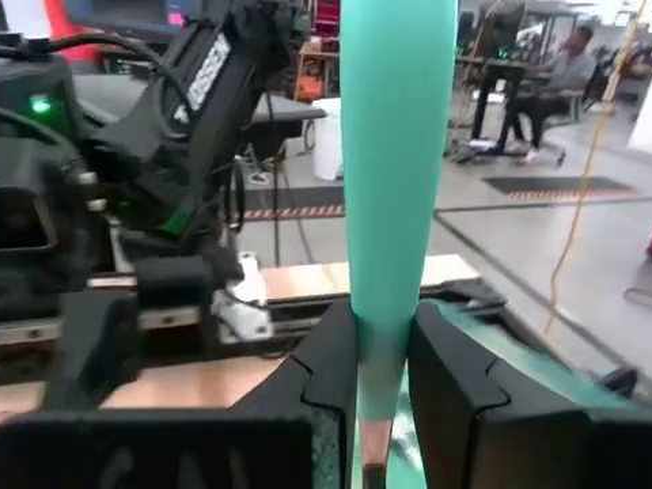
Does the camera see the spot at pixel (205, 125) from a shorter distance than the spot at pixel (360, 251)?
No.
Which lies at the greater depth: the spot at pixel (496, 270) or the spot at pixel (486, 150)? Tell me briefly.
Looks like the spot at pixel (486, 150).
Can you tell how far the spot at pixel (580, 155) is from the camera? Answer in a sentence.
That's 183.4 inches.
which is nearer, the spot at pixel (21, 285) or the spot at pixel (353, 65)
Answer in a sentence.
The spot at pixel (353, 65) is closest.
